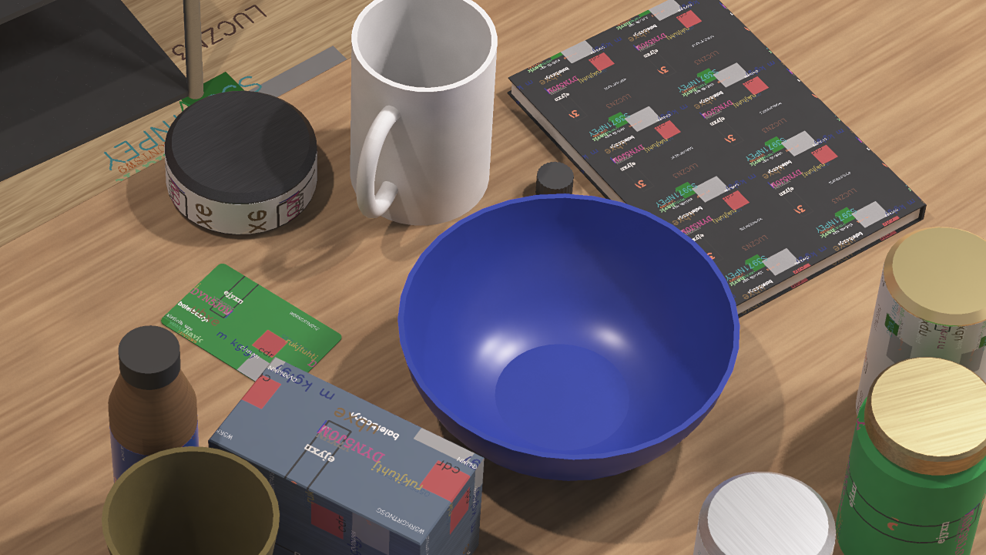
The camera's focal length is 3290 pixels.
Query: Give me the range from the camera to the bowl located at (568, 334).
Result: 1.79 meters
Query: Give me the range from the camera to the spot at pixel (647, 363).
Result: 1.78 meters
Query: Give me the range from the camera to the can located at (241, 163).
Result: 1.83 meters
Query: Give me the range from the camera to the cap located at (554, 179).
Result: 1.85 meters
Query: Give me the range from the camera to the mug located at (416, 129).
Result: 1.79 meters
Query: Give me the range from the camera to the spot at pixel (692, 218).
Result: 1.84 meters
